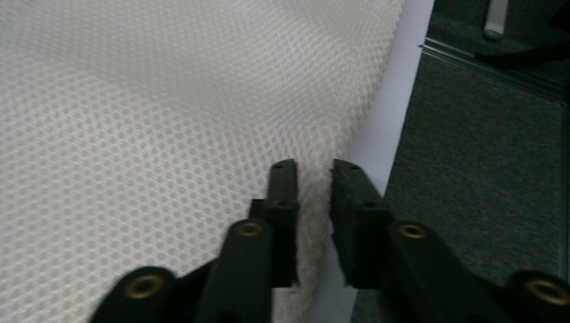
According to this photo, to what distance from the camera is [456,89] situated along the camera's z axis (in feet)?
3.38

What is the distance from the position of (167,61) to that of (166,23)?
2.6 cm

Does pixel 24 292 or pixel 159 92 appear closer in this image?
pixel 24 292

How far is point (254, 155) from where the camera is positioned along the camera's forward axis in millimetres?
138

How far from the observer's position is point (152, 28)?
6.93 inches

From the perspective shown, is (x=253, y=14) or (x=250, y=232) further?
(x=253, y=14)

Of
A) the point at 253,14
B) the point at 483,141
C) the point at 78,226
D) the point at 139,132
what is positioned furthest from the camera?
the point at 483,141

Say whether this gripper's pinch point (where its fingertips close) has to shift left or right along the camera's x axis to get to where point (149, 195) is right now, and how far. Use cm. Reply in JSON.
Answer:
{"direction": "left", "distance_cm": 6.6}

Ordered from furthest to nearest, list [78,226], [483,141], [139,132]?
1. [483,141]
2. [139,132]
3. [78,226]

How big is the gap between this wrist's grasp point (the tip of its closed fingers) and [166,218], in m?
0.06

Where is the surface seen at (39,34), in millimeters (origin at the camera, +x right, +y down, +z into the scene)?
(-140, -72, 166)

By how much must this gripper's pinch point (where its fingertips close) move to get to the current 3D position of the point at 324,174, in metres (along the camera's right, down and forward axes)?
(0.008, -0.001, 0.011)

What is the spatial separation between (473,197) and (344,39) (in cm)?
90.3

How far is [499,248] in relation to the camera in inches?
32.72

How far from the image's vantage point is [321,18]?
186 mm

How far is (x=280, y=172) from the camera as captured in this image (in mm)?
104

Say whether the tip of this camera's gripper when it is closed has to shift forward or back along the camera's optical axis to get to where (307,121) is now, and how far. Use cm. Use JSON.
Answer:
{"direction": "forward", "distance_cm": 4.1}

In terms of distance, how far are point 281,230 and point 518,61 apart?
1334 millimetres

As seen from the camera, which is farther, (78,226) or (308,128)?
(308,128)

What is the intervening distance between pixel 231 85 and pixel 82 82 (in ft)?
0.26

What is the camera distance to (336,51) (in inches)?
7.00

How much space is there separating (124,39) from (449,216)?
92.5cm

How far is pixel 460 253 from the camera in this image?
81.5cm

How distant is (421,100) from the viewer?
1.00 meters

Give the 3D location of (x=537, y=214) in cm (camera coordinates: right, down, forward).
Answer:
(76.6, 16.2, 87.9)

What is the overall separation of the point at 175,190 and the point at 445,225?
0.90 metres

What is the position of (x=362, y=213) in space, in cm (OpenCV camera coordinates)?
(2.0, 1.3, 7.5)
